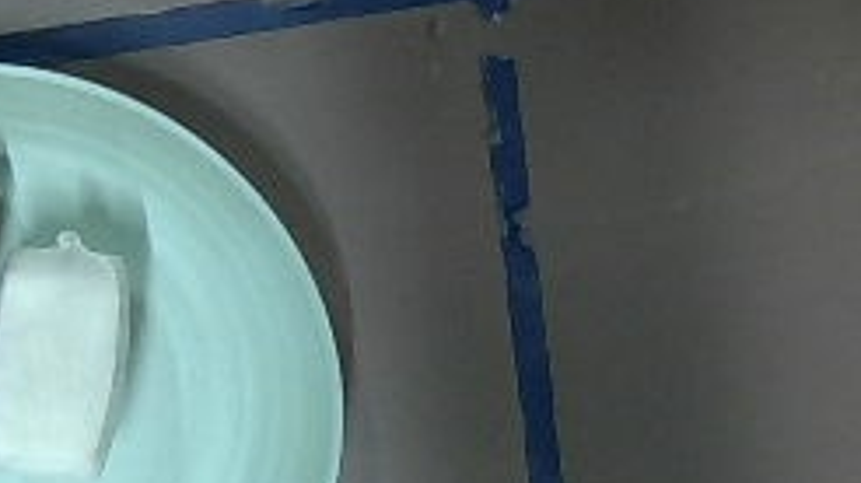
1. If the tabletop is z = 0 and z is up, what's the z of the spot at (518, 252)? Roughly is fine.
approx. 0 millimetres
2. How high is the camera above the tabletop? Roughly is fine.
approx. 464 millimetres
